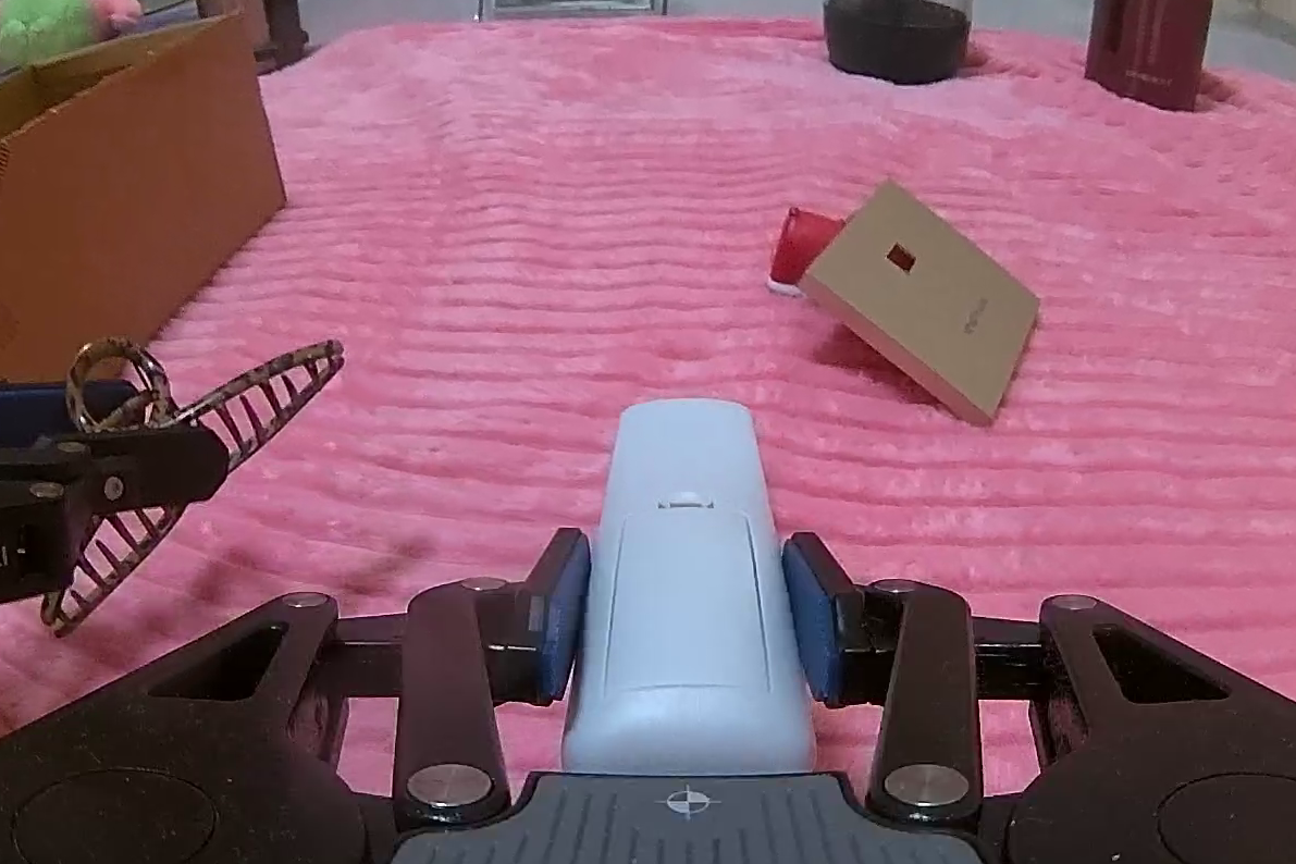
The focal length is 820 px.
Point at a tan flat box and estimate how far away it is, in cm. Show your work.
Pixel: (924, 300)
Opposite edges: (840, 229), (1015, 369)
Size in the image = sqrt((1015 - 840)^2 + (369 - 229)^2) = 224 px
True size ≈ 8.9 cm
Depth = focal length * true size / size in the image = 820 * 8.9 / 224 = 32.6 cm
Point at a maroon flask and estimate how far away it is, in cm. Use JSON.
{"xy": [1152, 7], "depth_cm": 57.0}
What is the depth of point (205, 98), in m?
0.372
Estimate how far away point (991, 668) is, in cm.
8.1
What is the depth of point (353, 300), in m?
0.366
